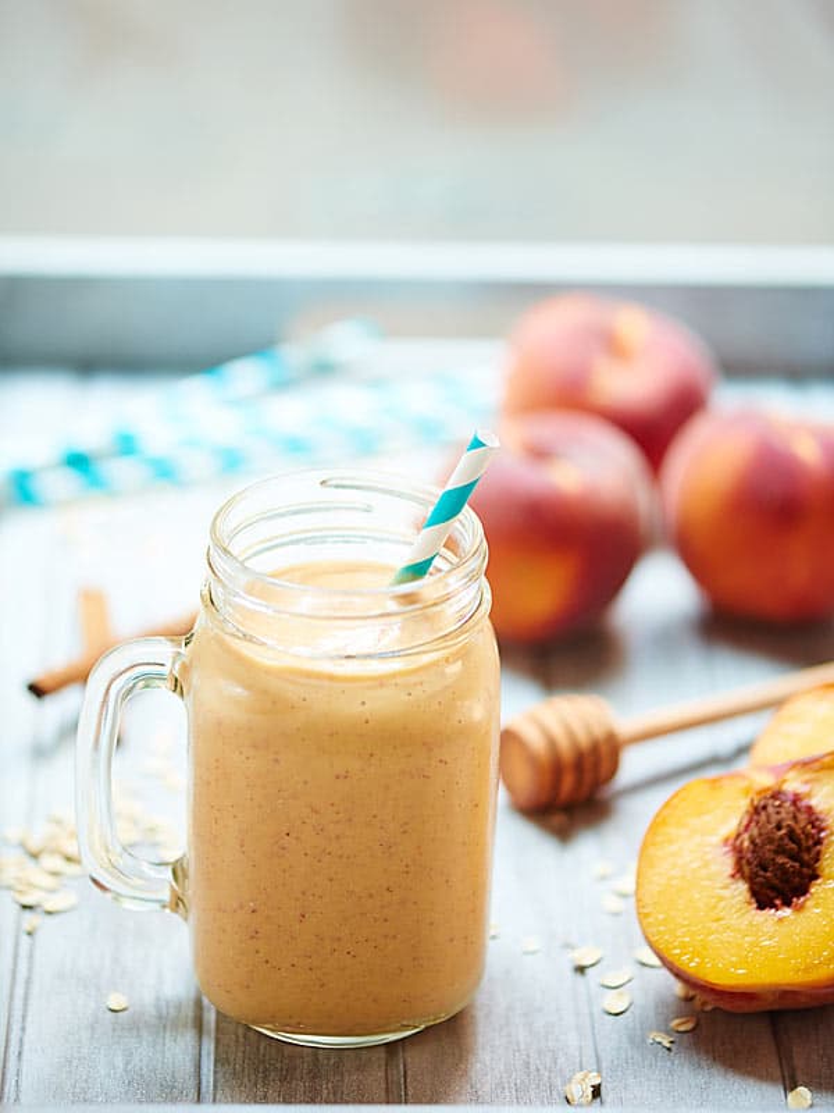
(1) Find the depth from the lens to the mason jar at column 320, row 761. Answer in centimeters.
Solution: roughly 52.6 cm
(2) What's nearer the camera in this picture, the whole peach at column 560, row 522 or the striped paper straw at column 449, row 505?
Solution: the striped paper straw
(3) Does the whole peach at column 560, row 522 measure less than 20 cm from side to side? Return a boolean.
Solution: true
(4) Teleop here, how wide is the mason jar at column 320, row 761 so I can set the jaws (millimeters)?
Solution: roughly 98 mm
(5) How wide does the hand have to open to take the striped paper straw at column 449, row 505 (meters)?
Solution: roughly 0.006 m
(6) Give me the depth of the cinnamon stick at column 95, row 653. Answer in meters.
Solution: roughly 0.707 m
